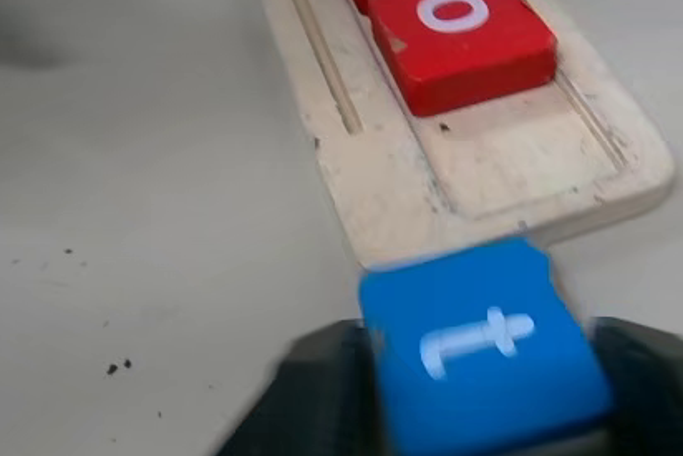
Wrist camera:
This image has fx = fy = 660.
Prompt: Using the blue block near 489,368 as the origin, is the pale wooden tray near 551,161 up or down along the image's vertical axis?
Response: up

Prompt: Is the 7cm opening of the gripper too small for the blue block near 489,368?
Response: no

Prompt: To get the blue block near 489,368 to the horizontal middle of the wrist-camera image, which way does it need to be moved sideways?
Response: left

